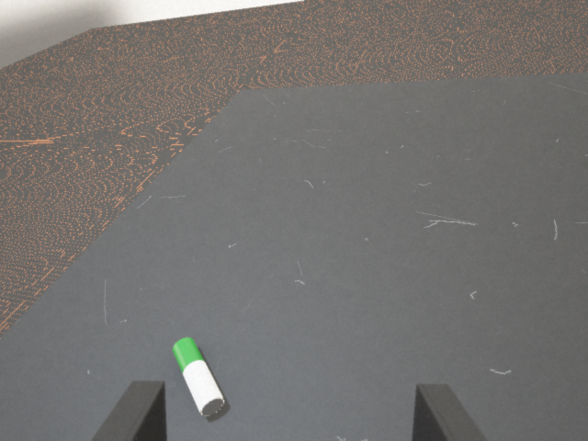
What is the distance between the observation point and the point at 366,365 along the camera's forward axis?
225 mm

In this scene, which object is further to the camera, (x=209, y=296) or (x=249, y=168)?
(x=249, y=168)

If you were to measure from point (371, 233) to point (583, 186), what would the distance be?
17.9 centimetres

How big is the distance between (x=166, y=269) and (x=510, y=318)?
0.257m

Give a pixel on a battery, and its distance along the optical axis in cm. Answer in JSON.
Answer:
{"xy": [197, 377], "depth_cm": 22.2}

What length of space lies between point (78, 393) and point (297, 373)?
143mm

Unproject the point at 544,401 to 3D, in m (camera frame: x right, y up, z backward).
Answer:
(0.129, -0.093, -0.194)

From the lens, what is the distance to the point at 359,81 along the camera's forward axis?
7.067 feet

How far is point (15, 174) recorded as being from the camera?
199.7cm

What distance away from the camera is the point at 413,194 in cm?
33.9

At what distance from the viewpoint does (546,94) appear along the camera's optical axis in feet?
1.429

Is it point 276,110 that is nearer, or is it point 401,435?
point 401,435

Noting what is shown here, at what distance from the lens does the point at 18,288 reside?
50.37 inches

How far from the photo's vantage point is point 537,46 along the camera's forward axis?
209.6 cm

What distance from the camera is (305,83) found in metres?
2.278

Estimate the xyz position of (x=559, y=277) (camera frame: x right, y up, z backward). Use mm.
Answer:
(175, -38, -248)

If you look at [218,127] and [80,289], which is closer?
[80,289]

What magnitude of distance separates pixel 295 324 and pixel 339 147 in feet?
0.765
